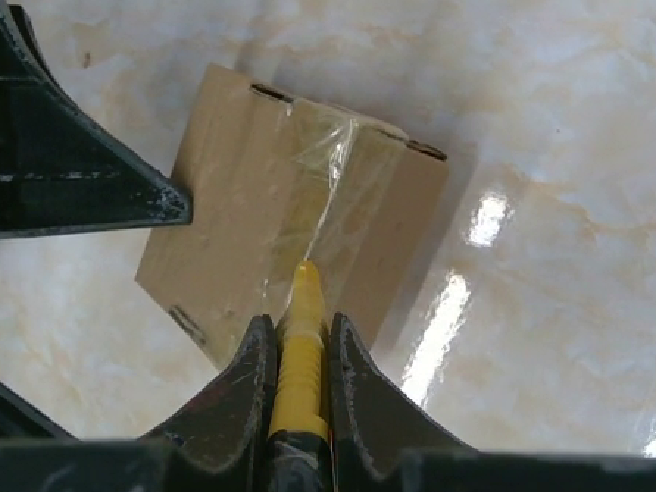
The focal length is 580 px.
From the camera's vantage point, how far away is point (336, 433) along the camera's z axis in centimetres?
7.8

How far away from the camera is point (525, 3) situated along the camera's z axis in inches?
10.21

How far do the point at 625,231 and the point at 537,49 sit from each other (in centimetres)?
9.0

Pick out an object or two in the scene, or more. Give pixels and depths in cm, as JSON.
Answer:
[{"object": "box", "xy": [230, 225], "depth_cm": 24.4}, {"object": "yellow utility knife", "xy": [297, 372], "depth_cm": 10.4}]

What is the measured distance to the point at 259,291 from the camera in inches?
9.12

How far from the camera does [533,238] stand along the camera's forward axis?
0.865ft

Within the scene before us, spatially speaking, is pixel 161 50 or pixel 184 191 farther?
pixel 161 50

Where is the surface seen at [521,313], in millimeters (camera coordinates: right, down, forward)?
(90, 31, 267)

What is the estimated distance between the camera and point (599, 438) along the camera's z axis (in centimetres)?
25.7

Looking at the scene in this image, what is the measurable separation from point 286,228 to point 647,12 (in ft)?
0.581

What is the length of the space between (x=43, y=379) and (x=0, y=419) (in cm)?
5.4

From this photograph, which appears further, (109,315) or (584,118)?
(109,315)

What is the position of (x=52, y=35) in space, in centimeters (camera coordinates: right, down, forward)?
(-17.7, -13.5, 36.7)

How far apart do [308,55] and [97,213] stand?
135mm

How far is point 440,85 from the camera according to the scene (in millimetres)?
276

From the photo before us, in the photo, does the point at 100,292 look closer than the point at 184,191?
No

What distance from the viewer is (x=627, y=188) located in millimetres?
248

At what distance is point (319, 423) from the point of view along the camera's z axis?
8.3cm
